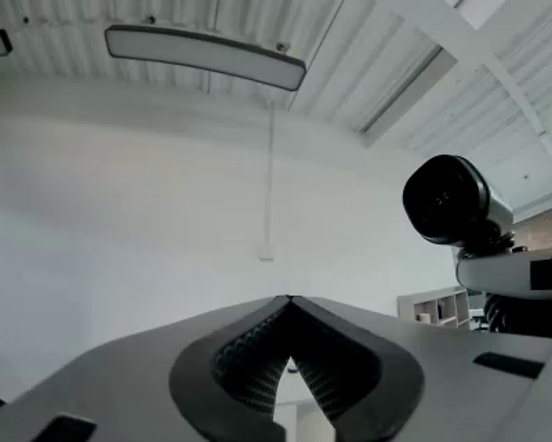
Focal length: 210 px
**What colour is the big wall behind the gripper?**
White

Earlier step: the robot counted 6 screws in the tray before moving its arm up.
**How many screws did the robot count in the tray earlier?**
The robot counted 6 screws in the tray.

**Does the gap between the lens and the spot at (453,199) exceed 250 millimetres?**
No

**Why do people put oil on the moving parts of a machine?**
Oil reduces friction so the parts move smoothly and wear out more slowly.

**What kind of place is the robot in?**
An indoor room

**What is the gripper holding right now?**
Nothing

**How far into the scene is the point at (112,180), counting from the camera in millimetres?**
Approximately 1123 millimetres

**Estimate the distance that separates the point at (373,296) and the spot at (453,199). Answer in millimetres.**
Approximately 1472 millimetres

